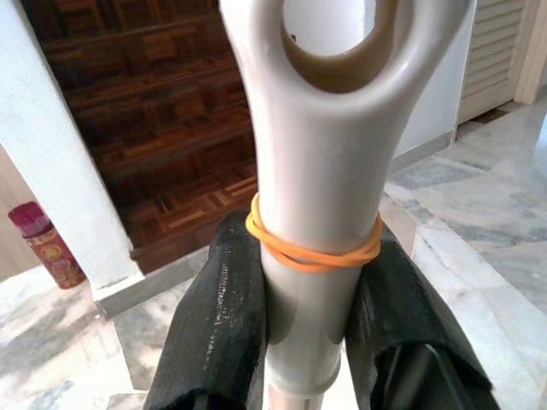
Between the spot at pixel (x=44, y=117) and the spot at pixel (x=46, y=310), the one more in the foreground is the spot at pixel (x=44, y=117).
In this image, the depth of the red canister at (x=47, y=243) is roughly one hundred seven centimetres.
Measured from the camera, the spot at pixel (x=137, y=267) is one hundred two centimetres away.
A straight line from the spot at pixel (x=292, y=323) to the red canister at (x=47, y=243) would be one hundred twenty-three centimetres long.
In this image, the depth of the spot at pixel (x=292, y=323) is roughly seven centimetres.
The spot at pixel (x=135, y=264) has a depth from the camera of one hundred one centimetres.
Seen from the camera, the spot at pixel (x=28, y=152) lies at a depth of seventy-seven centimetres.
